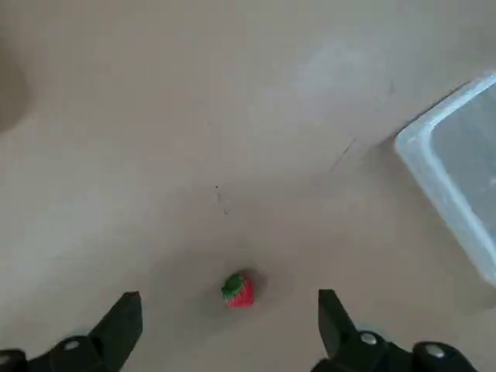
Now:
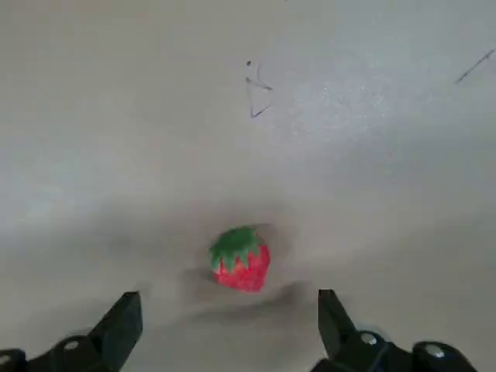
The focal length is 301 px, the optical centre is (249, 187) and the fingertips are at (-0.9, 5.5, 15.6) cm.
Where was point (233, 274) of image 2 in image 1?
[232, 301]
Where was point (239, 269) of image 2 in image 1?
[236, 298]
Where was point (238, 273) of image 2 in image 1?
[235, 300]
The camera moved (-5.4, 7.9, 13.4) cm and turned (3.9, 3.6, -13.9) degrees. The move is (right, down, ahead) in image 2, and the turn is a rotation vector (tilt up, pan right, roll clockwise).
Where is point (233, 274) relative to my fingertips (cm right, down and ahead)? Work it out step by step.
In image 1: (232, 301)
Lens distortion: small
Without the rotation = (232, 301) rotated by (-3.9, -3.6, 13.9) degrees = (182, 316)
Shift in x = 182 - 233 = -51 px
Pixels from centre = 182 - 249 = -67 px
Depth = (focal length * move right - pixels from centre * move ahead) / shift = (301 * (-5.4) - (-67) * 13.4) / (-51) = (-1625.4 - (-897.8)) / (-51) = -727.6 / (-51) = 14.3 cm
Right of the camera = (x - centre x) * depth / focal length = (233 - 249) * 14.3 / 301 = -0.8 cm
Down from the camera = (y - centre y) * depth / focal length = (274 - 187) * 14.3 / 301 = 4.1 cm
From the fingertips = (right, down, depth) - fingertips = (-0.8, 4.1, 14.3) - (-0.9, 5.5, 15.6) = (0.1, -1.4, -1.3) cm
Would the fingertips close on that exact spot? maybe
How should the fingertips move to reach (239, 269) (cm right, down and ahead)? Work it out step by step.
In image 1: (236, 298)
Lens distortion: small
Without the rotation = (236, 298) rotated by (-3.9, -3.6, 13.9) degrees = (187, 314)
Shift in x = 187 - 239 = -52 px
Pixels from centre = 187 - 249 = -62 px
Depth = (focal length * move right - pixels from centre * move ahead) / shift = (301 * (-5.4) - (-62) * 13.4) / (-52) = (-1625.4 - (-830.8)) / (-52) = -794.6 / (-52) = 15.3 cm
Right of the camera = (x - centre x) * depth / focal length = (239 - 249) * 15.3 / 301 = -0.5 cm
Down from the camera = (y - centre y) * depth / focal length = (269 - 187) * 15.3 / 301 = 4.2 cm
From the fingertips = (right, down, depth) - fingertips = (-0.5, 4.2, 15.3) - (-0.9, 5.5, 15.6) = (0.4, -1.3, -0.3) cm
Would the fingertips close on that exact spot? maybe
